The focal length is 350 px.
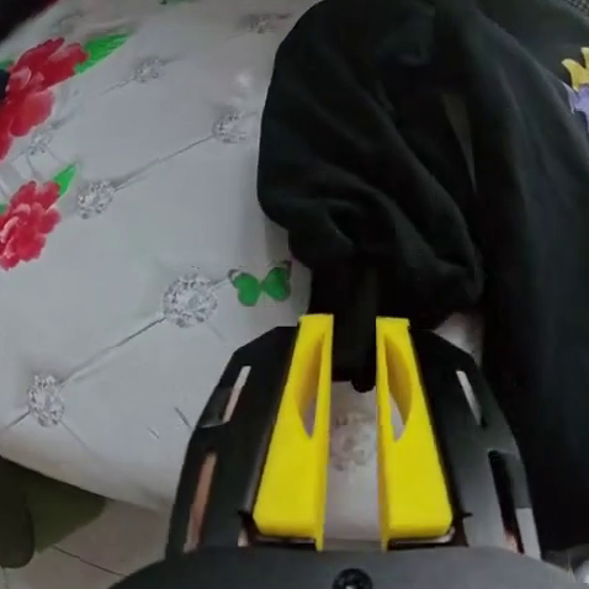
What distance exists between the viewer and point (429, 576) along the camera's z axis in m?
0.042

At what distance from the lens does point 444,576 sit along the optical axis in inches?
1.62

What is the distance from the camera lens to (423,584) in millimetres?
41

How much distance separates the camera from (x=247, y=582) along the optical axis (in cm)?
4.5

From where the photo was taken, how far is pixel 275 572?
4.6 cm
